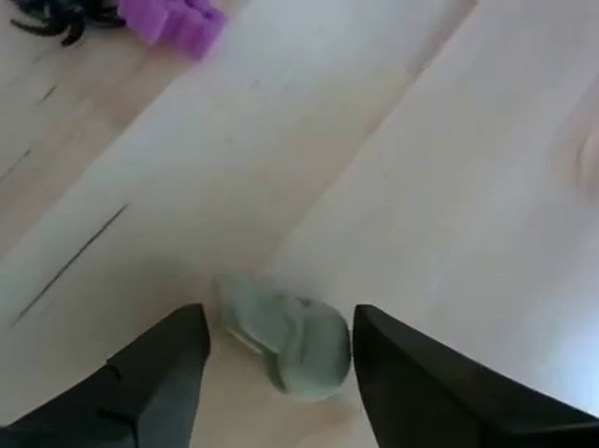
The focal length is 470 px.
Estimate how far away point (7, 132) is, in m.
0.098
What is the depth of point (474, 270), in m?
0.124
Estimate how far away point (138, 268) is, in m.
0.103
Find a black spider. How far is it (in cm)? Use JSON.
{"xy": [61, 22], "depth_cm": 9.9}
